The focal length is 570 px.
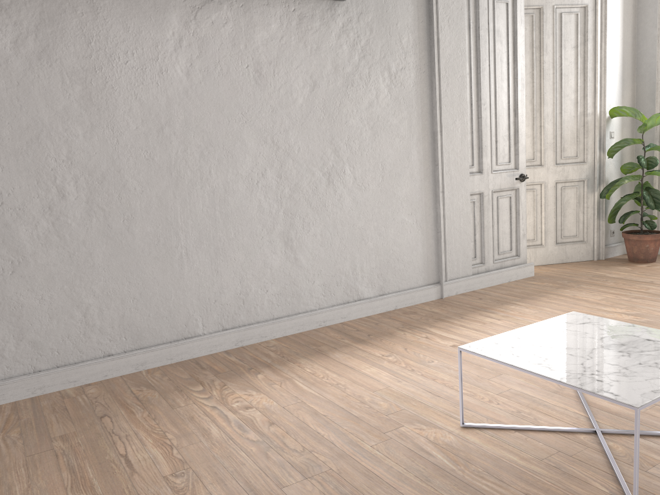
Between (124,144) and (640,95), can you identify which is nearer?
(124,144)

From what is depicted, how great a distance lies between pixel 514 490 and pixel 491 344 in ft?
2.19

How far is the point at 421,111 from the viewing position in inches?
189

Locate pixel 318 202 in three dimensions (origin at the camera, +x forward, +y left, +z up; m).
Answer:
(4.36, 0.09, 0.38)

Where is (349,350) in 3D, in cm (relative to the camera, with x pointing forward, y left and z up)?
(386, -13, -67)

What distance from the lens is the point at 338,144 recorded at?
4398mm

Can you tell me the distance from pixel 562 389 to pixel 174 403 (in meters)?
2.11

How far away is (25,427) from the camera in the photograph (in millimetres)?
3012

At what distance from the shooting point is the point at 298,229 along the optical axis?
14.1 ft

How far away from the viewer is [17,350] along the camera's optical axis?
3.38 meters

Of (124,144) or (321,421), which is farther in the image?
(124,144)

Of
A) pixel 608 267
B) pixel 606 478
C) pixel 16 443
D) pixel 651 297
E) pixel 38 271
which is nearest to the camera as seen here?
pixel 606 478

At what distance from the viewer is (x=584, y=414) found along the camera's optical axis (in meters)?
2.74

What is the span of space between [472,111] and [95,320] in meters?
3.58

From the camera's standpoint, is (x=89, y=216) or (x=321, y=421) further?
(x=89, y=216)

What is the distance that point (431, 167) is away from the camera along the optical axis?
4.92m

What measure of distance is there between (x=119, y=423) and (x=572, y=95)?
5.36m

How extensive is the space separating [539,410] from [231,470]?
1506 millimetres

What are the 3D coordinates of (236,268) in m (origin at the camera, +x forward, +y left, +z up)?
(4.06, 0.66, -0.11)

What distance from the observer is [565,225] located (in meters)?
6.20

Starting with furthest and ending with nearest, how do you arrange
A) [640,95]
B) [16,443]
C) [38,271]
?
[640,95]
[38,271]
[16,443]

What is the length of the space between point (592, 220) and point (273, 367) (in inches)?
167

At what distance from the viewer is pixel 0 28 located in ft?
10.4
